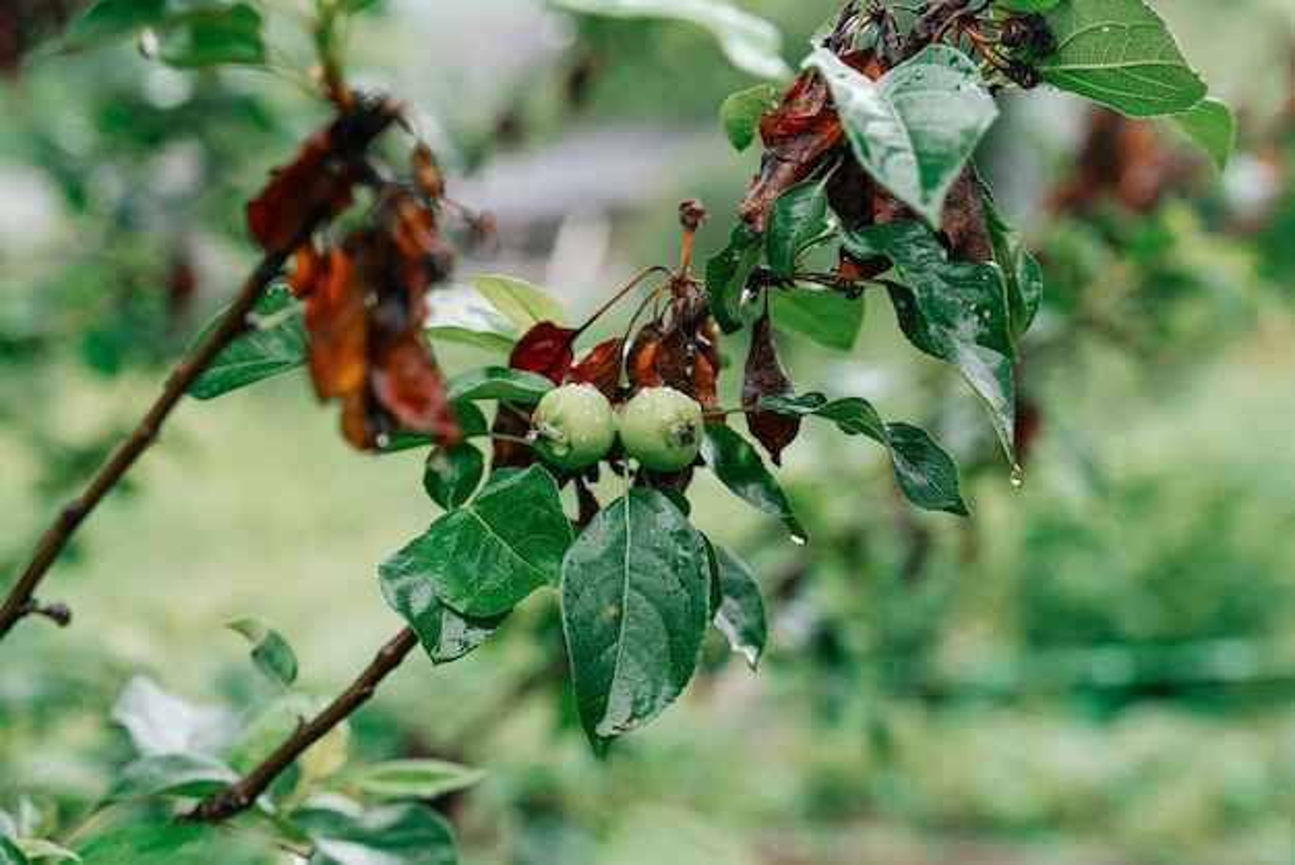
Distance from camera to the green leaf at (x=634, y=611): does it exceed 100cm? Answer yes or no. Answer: no
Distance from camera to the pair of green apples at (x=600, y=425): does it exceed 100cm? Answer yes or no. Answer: no
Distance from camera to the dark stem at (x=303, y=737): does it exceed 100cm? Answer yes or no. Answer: no
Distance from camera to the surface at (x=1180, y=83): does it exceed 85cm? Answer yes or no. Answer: no
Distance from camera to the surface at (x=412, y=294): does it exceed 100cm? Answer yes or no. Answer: no
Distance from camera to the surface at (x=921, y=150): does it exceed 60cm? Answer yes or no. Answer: no
